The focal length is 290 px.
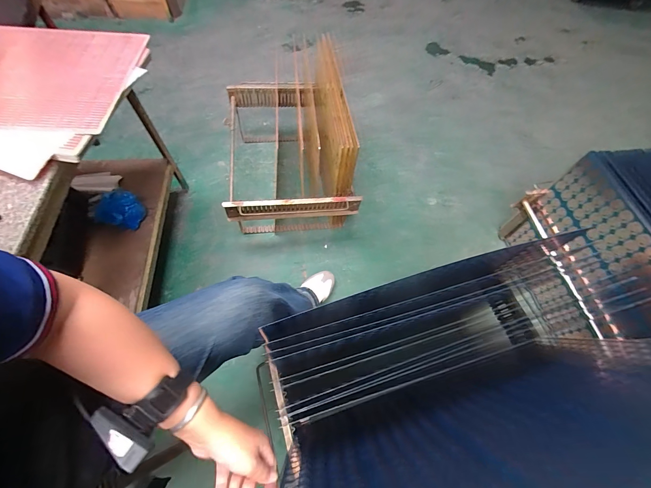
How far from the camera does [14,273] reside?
0.774 ft

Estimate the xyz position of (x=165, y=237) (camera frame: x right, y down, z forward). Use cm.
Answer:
(-55.5, -2.3, 99.1)

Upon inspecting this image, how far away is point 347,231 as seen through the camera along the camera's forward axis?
105.9 centimetres

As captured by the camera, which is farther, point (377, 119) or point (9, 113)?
point (377, 119)

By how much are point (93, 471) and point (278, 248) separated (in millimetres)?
739

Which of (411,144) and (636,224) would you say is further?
(411,144)

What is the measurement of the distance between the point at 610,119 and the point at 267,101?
5.244 ft

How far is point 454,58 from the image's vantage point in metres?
1.617

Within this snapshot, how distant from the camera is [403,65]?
1.550 m

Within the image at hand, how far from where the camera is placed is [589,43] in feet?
5.694

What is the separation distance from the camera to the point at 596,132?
130.7 cm

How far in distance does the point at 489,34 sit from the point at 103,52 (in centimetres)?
201.3

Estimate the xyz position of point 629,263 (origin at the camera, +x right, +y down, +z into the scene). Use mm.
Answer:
(735, 46, 692)

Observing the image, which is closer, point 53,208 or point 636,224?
point 53,208

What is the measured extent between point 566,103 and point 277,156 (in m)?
1.440

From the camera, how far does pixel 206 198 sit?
41.39 inches

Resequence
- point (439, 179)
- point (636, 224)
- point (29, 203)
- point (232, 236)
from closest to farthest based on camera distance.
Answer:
1. point (29, 203)
2. point (636, 224)
3. point (232, 236)
4. point (439, 179)

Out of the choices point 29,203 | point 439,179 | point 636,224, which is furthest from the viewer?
point 439,179

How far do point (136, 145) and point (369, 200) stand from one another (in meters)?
0.936

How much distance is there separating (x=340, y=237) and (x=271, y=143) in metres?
0.507

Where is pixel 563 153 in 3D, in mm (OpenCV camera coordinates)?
(1033, -392, 1243)

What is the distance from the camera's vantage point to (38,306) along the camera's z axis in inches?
9.61

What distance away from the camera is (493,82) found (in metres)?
1.529
